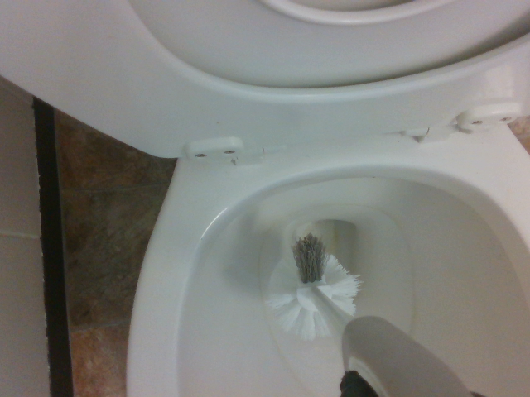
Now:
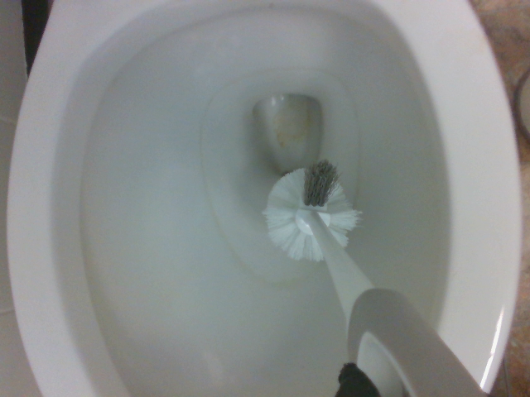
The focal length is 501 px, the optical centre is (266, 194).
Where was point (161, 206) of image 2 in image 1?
[231, 349]
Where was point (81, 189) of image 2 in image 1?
[187, 354]
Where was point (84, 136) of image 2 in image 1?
[193, 302]
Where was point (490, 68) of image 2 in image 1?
out of view
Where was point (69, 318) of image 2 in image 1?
out of view
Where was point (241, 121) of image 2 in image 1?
[282, 250]
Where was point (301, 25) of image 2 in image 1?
[362, 180]
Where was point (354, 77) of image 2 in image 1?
[398, 219]
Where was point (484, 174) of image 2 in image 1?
out of view
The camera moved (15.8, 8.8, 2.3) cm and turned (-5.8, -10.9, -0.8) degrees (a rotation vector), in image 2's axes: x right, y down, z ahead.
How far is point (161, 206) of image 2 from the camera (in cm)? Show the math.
Same point in image 1: (231, 349)
Lens distortion: small
Corrected for the turn = (231, 349) rotated by (5.8, 10.9, 0.8) degrees = (325, 296)
Shift in x = 325 - 161 = 164 px
Pixels from centre = 325 - 266 = 59 px
Depth = (focal length · move right - pixels from centre · move ahead) / shift = (501 · 15.8 - 59 · 2.3) / 164 = (7915.8 - 135.7) / 164 = 7780.1 / 164 = 47.4 cm
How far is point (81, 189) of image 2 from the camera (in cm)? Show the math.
Same point in image 1: (187, 354)
Lens distortion: small
Corrected for the turn = (187, 354) rotated by (5.8, 10.9, 0.8) degrees = (282, 298)
Shift in x = 282 - 81 = 201 px
Pixels from centre = 282 - 266 = 16 px
Depth = (focal length · move right - pixels from centre · move ahead) / shift = (501 · 15.8 - 16 · 2.3) / 201 = (7915.8 - 36.8) / 201 = 7879 / 201 = 39.2 cm
